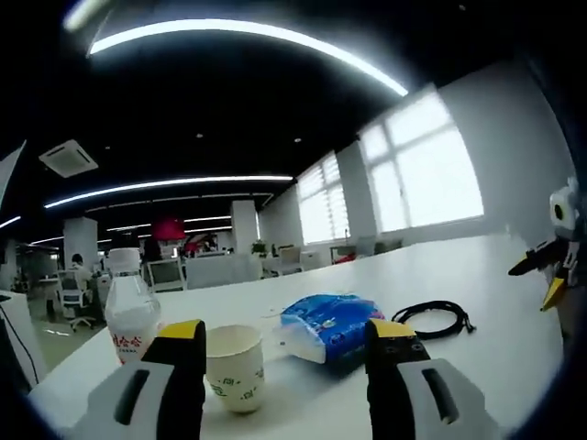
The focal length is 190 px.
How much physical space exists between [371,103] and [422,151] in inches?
44.04

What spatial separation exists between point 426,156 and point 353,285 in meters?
2.23

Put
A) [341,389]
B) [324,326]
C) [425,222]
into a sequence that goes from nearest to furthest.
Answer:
[341,389] → [324,326] → [425,222]

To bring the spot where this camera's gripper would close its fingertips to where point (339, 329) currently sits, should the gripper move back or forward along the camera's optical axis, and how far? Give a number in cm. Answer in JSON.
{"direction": "forward", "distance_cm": 8.9}

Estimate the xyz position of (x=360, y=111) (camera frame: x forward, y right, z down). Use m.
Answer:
(2.508, 1.133, -1.946)

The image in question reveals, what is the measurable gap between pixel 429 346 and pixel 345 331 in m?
0.14

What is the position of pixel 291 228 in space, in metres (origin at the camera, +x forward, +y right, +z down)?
(5.772, 0.036, -0.132)

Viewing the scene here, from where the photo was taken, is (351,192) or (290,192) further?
(290,192)

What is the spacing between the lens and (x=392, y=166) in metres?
2.41

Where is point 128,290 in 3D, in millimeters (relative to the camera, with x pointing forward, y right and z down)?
(116, -136, 48)

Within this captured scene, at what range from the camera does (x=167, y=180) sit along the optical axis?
3327 millimetres

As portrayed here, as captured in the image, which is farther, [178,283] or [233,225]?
[233,225]

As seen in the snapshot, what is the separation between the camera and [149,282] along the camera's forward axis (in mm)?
1937

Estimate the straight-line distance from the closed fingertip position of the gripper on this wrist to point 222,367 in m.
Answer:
0.09

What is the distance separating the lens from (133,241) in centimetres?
272.3

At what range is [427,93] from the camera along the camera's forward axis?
1.52m

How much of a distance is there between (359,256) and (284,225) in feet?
11.78

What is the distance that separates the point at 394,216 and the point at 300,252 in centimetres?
174.6

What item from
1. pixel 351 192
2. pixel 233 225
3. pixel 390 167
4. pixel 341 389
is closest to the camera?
pixel 341 389

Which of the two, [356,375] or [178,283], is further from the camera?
[178,283]

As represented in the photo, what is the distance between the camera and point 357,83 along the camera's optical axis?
1.90 m

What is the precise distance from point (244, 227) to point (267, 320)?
536.6 centimetres

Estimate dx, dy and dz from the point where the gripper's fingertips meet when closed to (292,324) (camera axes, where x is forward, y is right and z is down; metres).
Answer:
(0.102, 0.005, 0.065)

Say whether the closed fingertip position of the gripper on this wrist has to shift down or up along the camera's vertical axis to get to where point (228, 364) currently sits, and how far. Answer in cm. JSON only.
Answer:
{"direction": "down", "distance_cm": 6.2}

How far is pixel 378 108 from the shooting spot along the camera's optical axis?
2.37 m

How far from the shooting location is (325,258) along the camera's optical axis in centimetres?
383.3

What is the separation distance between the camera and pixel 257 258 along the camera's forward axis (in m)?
3.46
